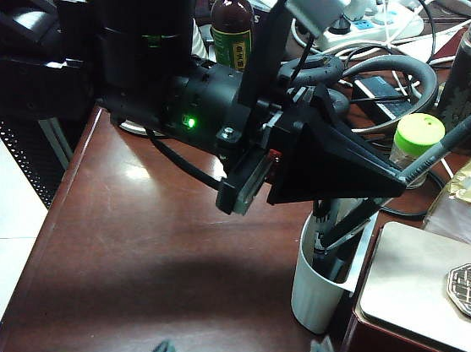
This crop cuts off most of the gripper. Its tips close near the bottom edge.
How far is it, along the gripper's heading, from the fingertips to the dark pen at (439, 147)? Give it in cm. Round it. About 15 cm.
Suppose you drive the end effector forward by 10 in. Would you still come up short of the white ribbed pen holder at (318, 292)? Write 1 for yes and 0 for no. 0
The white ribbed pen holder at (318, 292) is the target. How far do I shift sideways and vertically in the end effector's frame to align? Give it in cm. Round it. 4 cm to the right, 13 cm down.
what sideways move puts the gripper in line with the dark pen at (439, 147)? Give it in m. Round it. 0.10 m to the right.
